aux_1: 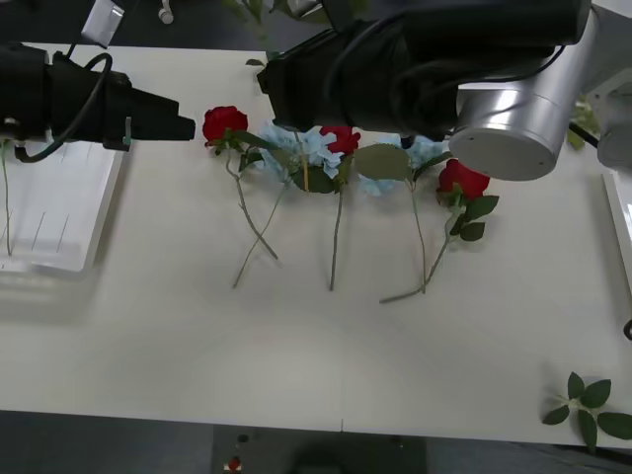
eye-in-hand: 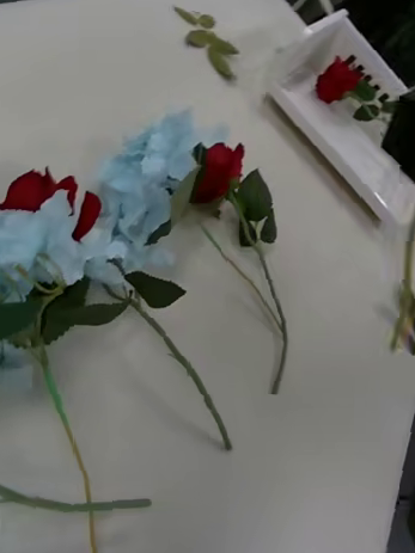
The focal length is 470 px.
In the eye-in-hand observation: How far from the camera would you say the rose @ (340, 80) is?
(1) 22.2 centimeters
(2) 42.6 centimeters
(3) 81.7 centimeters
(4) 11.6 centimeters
(3) 81.7 centimeters
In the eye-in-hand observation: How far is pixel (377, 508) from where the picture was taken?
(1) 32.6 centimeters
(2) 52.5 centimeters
(2) 52.5 centimeters
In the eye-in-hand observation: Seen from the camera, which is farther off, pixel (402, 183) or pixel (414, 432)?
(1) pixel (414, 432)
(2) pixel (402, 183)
(1) pixel (414, 432)
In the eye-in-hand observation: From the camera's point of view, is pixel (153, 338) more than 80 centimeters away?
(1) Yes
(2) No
(2) No
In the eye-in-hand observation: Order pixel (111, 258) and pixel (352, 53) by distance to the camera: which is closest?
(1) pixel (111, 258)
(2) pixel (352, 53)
(1) pixel (111, 258)
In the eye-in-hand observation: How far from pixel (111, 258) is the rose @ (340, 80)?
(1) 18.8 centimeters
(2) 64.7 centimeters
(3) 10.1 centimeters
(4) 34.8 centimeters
(2) 64.7 centimeters
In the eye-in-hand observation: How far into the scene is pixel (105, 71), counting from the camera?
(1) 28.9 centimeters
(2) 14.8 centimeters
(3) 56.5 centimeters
(3) 56.5 centimeters
